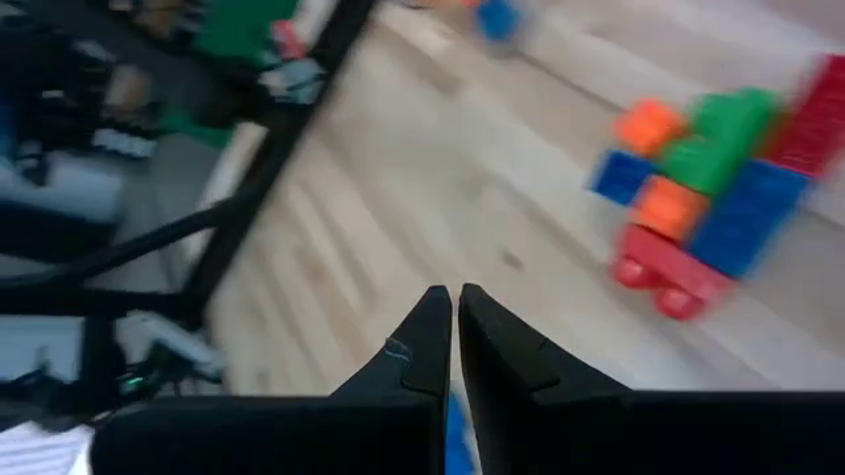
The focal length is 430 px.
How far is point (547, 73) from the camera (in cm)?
36.8
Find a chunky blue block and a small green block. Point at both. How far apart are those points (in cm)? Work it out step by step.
Chunky blue block: at (746, 215), depth ≈ 24.3 cm
Small green block: at (703, 158), depth ≈ 25.3 cm
Gap across the image ≈ 3.9 cm
Depth gap = 25.3 - 24.3 = 1.0 cm
Total distance = sqrt(gap across the image^2 + depth gap^2) = sqrt(3.9^2 + 1.0^2) = 4.0 cm
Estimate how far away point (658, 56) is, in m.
0.309
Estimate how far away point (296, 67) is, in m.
0.569
